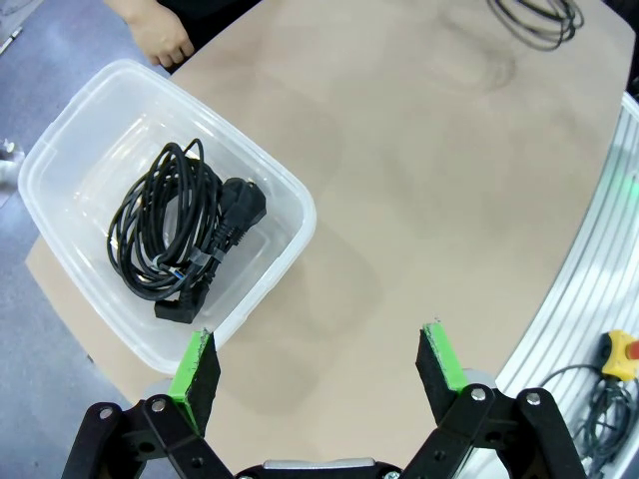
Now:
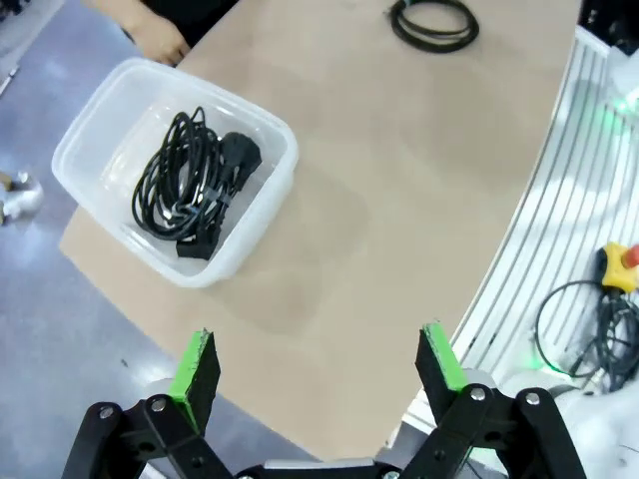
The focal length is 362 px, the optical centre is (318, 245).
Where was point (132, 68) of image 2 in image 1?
[122, 70]
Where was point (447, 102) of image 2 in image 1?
[487, 167]
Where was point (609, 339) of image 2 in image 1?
[599, 424]
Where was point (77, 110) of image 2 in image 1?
[73, 84]
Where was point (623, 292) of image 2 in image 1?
[620, 380]
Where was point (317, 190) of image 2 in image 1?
[326, 255]
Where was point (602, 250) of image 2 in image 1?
[607, 336]
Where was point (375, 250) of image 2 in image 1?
[384, 336]
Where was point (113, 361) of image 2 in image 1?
[78, 356]
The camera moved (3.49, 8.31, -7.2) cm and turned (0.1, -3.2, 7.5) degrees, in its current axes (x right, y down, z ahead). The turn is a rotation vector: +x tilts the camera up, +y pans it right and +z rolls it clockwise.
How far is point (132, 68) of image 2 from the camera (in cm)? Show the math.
Same point in image 1: (122, 70)
Lens distortion: too large to triangulate
Estimated depth ~ 43.7 cm
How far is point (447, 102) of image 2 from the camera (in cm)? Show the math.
Same point in image 1: (487, 167)
Lens distortion: too large to triangulate
Estimated depth ~ 49.2 cm
